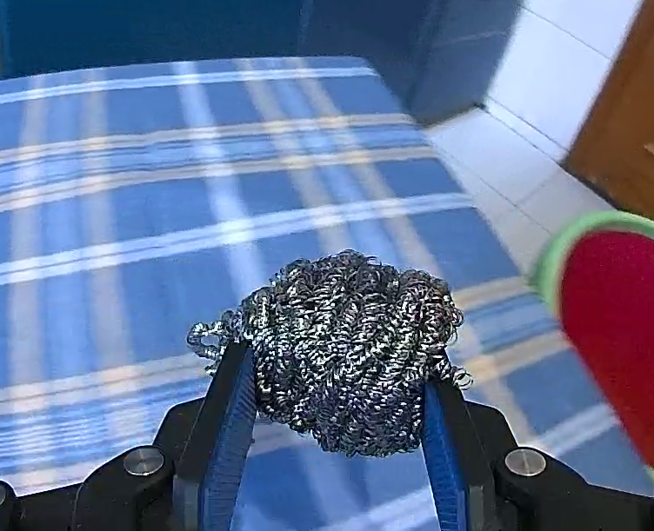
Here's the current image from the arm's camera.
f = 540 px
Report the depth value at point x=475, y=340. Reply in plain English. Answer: Looking through the camera, point x=475, y=340 is about 24.9 cm away.
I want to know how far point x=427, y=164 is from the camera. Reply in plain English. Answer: The camera is separated from point x=427, y=164 by 33.4 cm.
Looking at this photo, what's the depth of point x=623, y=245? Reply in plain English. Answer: The estimated depth of point x=623, y=245 from the camera is 37.7 cm.
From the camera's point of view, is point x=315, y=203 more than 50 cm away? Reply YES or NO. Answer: NO
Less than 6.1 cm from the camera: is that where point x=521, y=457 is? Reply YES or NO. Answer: NO
